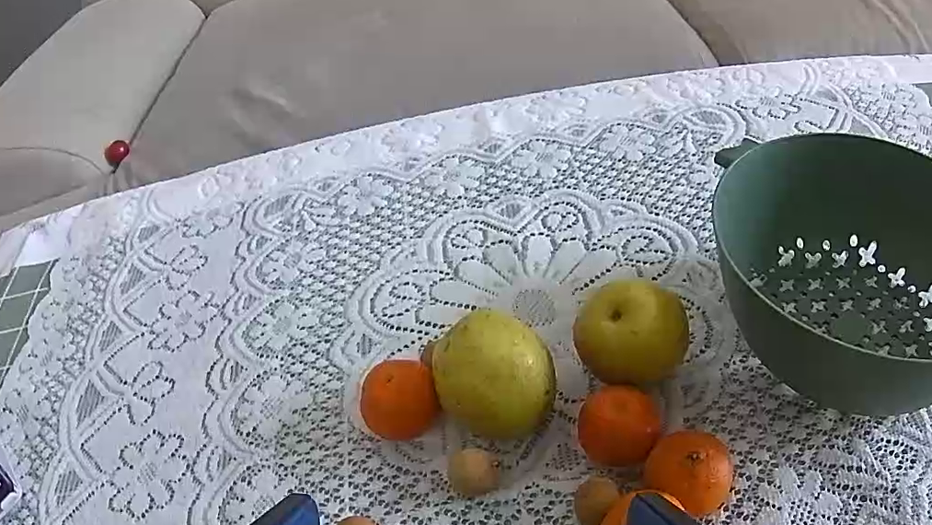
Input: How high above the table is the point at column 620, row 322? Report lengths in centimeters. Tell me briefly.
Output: Its height is 5.7 cm.
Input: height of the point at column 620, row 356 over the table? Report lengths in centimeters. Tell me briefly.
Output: Its height is 4.4 cm.
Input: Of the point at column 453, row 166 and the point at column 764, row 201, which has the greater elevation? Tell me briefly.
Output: The point at column 764, row 201 is higher.
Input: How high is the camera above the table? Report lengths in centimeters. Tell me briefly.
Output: It's 31.7 cm up.
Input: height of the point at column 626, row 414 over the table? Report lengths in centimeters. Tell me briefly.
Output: Its height is 3.4 cm.
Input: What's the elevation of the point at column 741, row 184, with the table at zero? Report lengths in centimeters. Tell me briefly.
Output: Its height is 6.9 cm.
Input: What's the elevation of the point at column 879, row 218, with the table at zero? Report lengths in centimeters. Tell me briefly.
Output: It's 3.2 cm up.
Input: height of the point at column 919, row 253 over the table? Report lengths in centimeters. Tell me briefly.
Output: Its height is 2.2 cm.
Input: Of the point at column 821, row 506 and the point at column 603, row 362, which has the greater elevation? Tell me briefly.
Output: The point at column 603, row 362 is higher.
